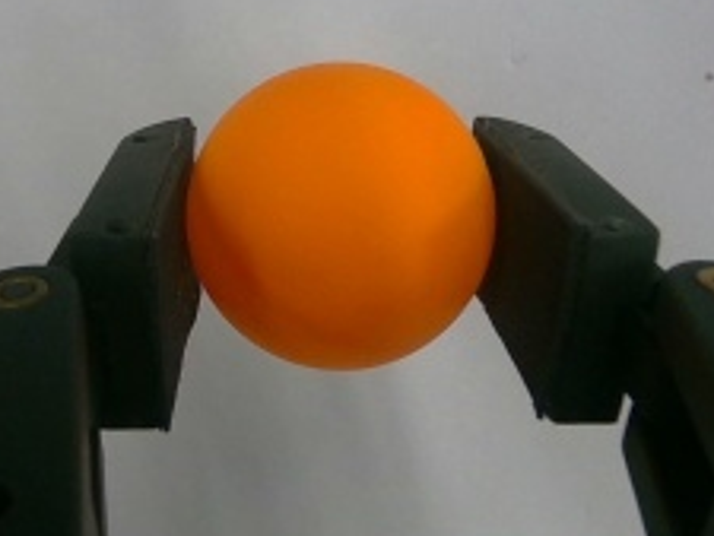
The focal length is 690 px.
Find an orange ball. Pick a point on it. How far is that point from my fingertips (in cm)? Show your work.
Where the fingertips would meet: pixel (339, 230), depth ~ 11.2 cm
Orange ball: pixel (337, 191), depth ~ 8.7 cm
Forward = object depth - fingertip depth = 8.7 - 11.2 = -2.5 cm
Right of the fingertips ~ -0.2 cm
Down from the fingertips ~ -0.6 cm
Distance = sqrt(forward**2 + right**2 + down**2) = sqrt((-2.5)**2 + (-0.2)**2 + (-0.6)**2) = 2.6 cm
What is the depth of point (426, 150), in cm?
9.0
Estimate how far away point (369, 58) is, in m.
0.188
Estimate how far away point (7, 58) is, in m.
0.194
